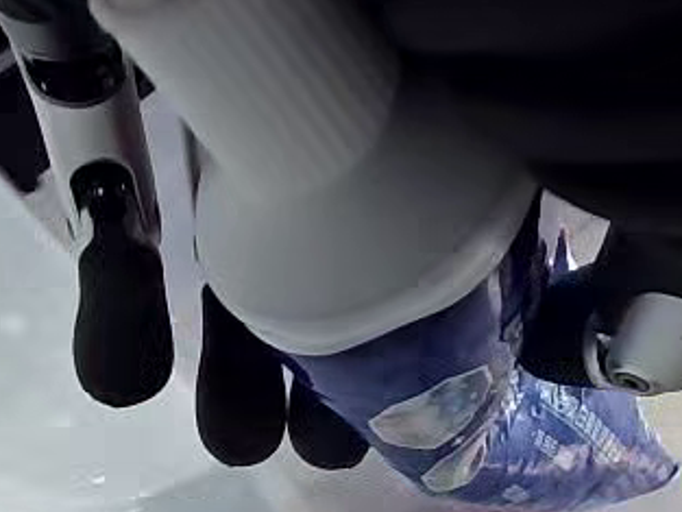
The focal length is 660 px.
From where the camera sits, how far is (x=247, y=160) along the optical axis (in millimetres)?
68

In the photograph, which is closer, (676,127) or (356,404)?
(676,127)

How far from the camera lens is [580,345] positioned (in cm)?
10.2

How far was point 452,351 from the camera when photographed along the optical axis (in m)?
0.078

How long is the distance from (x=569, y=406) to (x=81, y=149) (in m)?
0.105

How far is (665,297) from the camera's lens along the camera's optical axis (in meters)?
0.083

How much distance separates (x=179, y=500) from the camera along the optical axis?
0.345 metres

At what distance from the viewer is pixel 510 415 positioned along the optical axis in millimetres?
107

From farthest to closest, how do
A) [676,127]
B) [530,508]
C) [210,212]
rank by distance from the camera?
[530,508] > [210,212] > [676,127]

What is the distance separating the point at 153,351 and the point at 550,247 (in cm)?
7.5

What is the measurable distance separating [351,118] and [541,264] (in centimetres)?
3.6

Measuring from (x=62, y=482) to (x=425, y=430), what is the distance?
273 mm

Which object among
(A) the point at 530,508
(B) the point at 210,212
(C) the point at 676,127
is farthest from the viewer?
(A) the point at 530,508

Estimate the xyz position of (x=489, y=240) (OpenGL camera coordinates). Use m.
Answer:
(0.015, 0.001, -0.068)

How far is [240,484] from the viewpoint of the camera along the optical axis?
372mm

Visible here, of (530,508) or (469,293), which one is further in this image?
(530,508)

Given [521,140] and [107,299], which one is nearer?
[521,140]

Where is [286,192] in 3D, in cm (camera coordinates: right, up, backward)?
(-0.6, 0.6, -6.9)

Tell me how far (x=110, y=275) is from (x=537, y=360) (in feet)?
0.261

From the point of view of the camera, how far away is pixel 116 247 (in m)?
0.129

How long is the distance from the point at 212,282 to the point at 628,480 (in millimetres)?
104

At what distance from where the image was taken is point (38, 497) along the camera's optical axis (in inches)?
11.76

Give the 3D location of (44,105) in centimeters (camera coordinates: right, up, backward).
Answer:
(-5.5, 2.7, -13.0)
